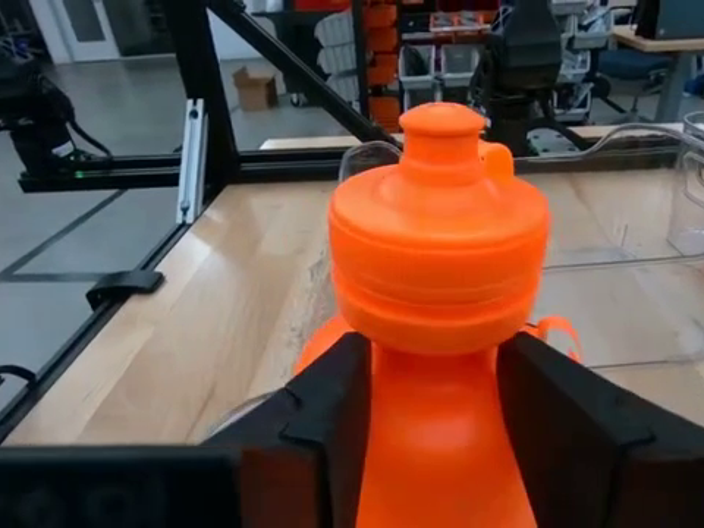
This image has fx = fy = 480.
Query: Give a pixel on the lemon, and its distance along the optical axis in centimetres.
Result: not visible
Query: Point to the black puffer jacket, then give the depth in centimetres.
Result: not found
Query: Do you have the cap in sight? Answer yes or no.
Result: yes
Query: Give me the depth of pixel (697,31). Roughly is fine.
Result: about 176 cm
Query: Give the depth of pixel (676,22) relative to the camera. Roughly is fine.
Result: about 176 cm
